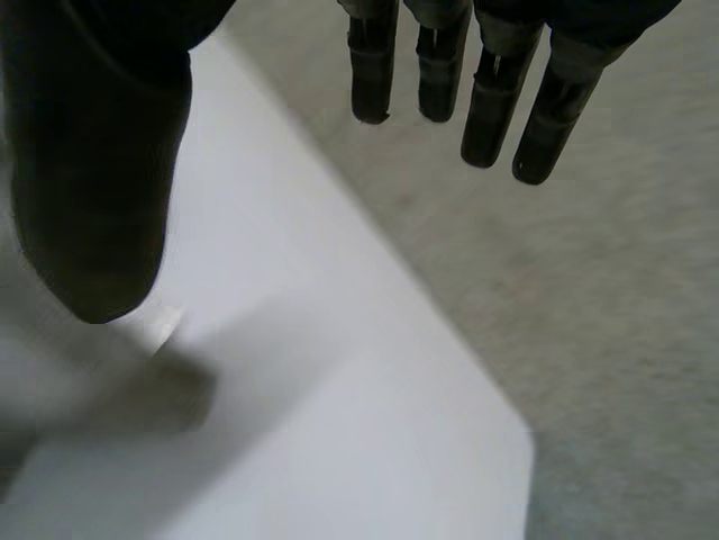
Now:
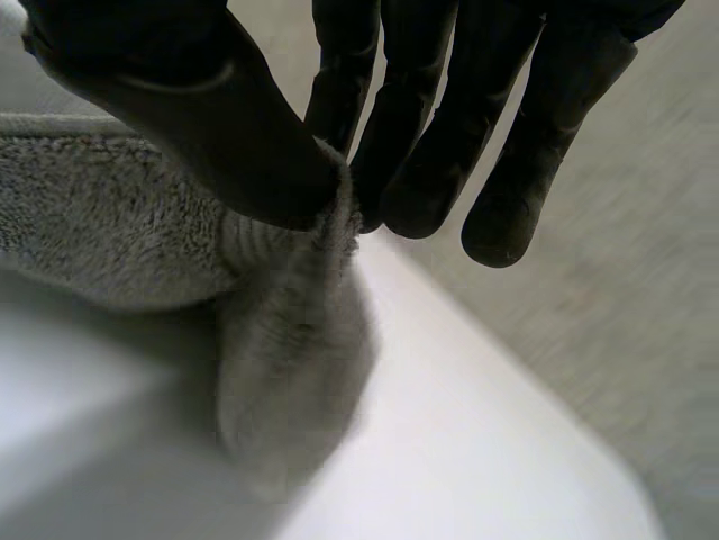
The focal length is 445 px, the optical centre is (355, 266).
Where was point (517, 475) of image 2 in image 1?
[401, 424]
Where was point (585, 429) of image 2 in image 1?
[500, 391]
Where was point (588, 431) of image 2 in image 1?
[501, 393]
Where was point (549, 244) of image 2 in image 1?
[496, 231]
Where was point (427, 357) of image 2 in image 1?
[353, 322]
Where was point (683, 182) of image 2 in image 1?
[620, 195]
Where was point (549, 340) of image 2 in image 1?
[483, 314]
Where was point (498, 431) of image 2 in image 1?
[399, 388]
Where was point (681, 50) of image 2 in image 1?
[643, 69]
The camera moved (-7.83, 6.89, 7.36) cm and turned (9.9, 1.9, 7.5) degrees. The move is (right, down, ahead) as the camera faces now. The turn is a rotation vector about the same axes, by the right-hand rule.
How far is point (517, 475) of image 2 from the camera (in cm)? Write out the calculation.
In image 1: (401, 424)
Lens distortion: small
Corrected for the turn = (401, 424) rotated by (-9.9, -1.9, -7.5) degrees = (416, 509)
Shift in x = 416 - 517 = -101 px
Pixels from centre = 416 - 355 = 61 px
Depth = (focal length · move right - pixels from centre · move ahead) / shift = (445 · (-7.83) - 61 · 7.36) / (-101) = (-3484.35 - 448.96) / (-101) = -3933.31 / (-101) = 38.9 cm
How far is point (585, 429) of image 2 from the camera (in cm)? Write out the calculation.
In image 1: (500, 391)
Lens distortion: small
Corrected for the turn = (500, 391) rotated by (-9.9, -1.9, -7.5) degrees = (513, 456)
Shift in x = 513 - 585 = -72 px
Pixels from centre = 513 - 355 = 158 px
Depth = (focal length · move right - pixels from centre · move ahead) / shift = (445 · (-7.83) - 158 · 7.36) / (-72) = (-3484.35 - 1162.88) / (-72) = -4647.23 / (-72) = 64.5 cm
